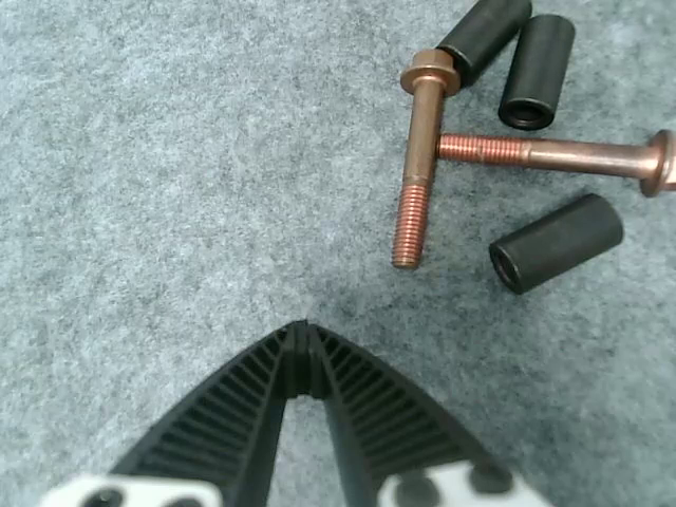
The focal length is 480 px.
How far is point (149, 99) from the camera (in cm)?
19.6
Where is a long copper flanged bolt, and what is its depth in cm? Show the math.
Pixel: (430, 78)
Opposite edges: (422, 249), (431, 49)
Apparent size = sqrt((431 - 422)^2 + (249 - 49)^2) = 200 px
True size: about 6.8 cm
Distance from the camera = focal length * true size / apparent size = 480 * 6.8 / 200 = 16.3 cm
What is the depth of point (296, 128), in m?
0.182
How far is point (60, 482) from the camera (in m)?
0.159
